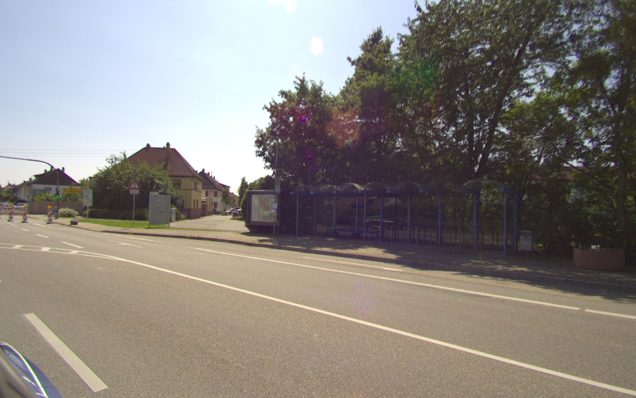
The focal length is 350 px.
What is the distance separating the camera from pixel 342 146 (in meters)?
22.4

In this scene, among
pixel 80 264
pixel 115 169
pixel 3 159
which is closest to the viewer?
pixel 80 264

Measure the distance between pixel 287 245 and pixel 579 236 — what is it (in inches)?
458

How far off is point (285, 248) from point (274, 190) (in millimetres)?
6726

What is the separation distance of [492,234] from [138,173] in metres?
44.0

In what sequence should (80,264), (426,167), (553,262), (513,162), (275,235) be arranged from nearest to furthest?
(80,264)
(553,262)
(513,162)
(426,167)
(275,235)

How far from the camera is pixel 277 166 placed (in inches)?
797

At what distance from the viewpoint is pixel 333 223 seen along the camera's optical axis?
64.9ft

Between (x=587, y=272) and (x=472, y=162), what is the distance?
6.02m

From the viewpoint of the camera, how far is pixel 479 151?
13482mm

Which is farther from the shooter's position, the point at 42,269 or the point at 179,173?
the point at 179,173

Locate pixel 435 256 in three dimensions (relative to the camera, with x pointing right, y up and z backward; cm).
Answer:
(401, -193, -1220)

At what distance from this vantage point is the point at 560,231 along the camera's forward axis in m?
13.6

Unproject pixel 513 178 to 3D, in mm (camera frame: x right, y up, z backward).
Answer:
(7891, 817, -14413)

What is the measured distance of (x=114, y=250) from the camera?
12879 mm

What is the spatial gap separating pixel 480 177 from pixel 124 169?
4697cm

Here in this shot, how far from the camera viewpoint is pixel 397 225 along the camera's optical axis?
61.4 feet

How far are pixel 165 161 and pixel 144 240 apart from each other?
4563 cm

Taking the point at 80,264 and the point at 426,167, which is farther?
the point at 426,167

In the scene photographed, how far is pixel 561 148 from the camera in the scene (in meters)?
12.5

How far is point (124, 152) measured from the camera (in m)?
49.6

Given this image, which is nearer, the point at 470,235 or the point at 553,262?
the point at 553,262

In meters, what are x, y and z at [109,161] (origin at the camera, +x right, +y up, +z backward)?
(-28.87, 5.02, -48.38)
